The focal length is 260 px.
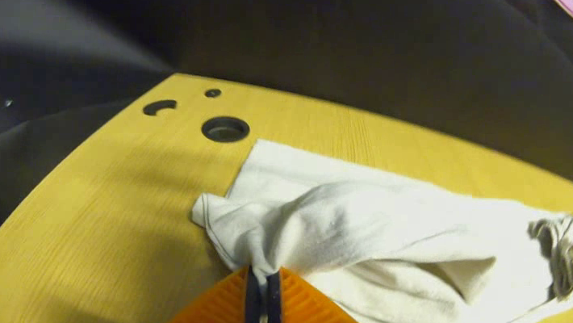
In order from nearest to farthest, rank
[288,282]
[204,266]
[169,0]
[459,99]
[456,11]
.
[288,282], [204,266], [456,11], [169,0], [459,99]

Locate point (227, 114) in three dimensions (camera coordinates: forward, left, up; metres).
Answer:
(0.306, 0.072, 0.066)

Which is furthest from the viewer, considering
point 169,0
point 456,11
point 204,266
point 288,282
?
point 169,0

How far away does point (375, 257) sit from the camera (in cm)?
13.7

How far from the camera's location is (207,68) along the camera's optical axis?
13.81 inches

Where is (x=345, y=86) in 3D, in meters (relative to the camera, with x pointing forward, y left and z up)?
(0.342, -0.084, 0.118)

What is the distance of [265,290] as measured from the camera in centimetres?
11.3

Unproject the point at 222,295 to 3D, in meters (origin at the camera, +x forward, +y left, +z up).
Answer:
(0.098, 0.027, -0.068)

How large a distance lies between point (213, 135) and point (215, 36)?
0.512ft

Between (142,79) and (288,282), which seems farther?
(142,79)

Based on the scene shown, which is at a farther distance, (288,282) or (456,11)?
(456,11)

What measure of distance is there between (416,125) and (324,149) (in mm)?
199

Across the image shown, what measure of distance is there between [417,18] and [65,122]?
1.870 ft

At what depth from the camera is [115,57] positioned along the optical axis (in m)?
0.31

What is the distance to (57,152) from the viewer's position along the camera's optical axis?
12.61 inches

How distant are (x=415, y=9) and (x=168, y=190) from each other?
323 mm

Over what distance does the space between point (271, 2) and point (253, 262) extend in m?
0.29

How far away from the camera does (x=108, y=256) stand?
13.1cm

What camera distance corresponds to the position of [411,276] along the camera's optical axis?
0.14 m

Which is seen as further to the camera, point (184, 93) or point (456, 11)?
point (184, 93)

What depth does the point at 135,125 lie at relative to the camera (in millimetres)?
255

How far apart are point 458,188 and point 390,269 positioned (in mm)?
203

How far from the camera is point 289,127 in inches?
11.91
